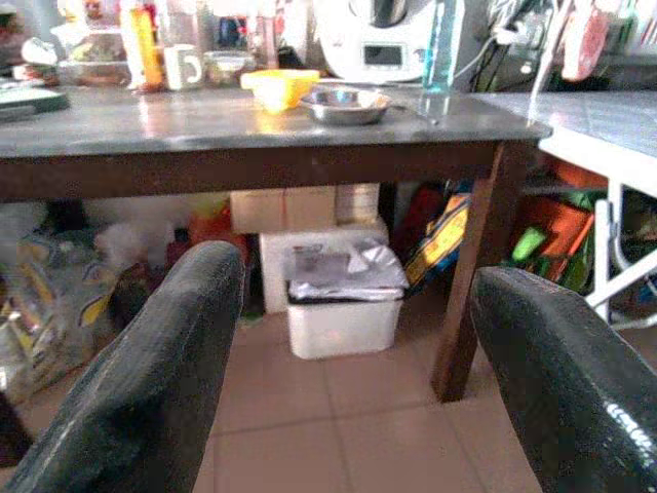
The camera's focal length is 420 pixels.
**Question:** Please tell me whether point (x=364, y=351) or point (x=94, y=27) is farther from the camera.
**Answer:** point (x=364, y=351)

**Question:** Work out how far point (x=465, y=394) is from the camera's viewpoint.
**Answer:** 1109mm

**Question:** What distance is point (x=147, y=345) from the camera at?
**Answer:** 63mm

**Question:** Measure how far point (x=465, y=394) and point (x=147, y=345) are from each other.
**Answer:** 1181mm

**Question:** Point (x=453, y=396) is how far from the camera?
**Answer:** 1073mm

